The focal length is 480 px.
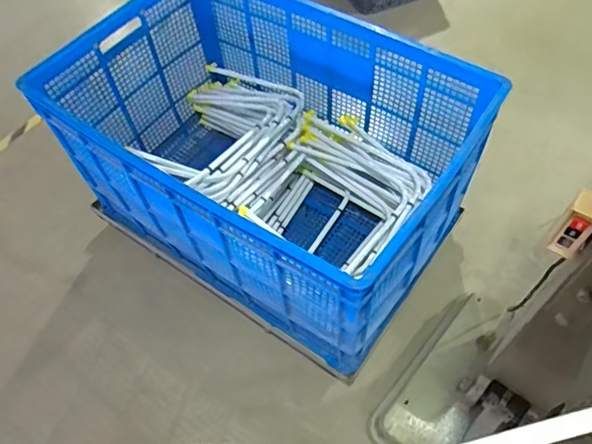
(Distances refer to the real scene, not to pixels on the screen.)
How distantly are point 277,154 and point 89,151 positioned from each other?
0.527 m

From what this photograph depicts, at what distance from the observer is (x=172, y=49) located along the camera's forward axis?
1.549m

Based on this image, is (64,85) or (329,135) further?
(329,135)

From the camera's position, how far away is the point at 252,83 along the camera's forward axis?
1732mm

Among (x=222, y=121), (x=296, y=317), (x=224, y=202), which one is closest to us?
(x=296, y=317)

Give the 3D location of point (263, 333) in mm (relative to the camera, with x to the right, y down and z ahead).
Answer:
(-96, 335, 1437)

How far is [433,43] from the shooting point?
92.49 inches

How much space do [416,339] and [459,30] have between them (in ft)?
5.538

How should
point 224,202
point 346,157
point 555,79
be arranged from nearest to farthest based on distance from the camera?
point 224,202 → point 346,157 → point 555,79

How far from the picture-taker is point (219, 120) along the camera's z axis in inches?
72.33

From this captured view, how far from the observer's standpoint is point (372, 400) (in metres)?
1.333

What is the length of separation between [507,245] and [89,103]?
1347mm

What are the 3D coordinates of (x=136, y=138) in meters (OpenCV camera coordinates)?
(-0.520, -0.269, 1.612)

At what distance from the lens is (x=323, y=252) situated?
60.89 inches

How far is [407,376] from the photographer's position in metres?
1.335

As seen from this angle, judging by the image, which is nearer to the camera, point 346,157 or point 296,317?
point 296,317

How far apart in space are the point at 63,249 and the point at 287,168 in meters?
0.851

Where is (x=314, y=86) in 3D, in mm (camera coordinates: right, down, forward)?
(61, -432, 1576)

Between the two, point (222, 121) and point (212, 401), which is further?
point (222, 121)

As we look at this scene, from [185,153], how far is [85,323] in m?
0.701

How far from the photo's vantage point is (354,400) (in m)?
1.345

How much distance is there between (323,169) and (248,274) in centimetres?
50.8

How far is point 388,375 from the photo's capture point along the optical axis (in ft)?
4.481
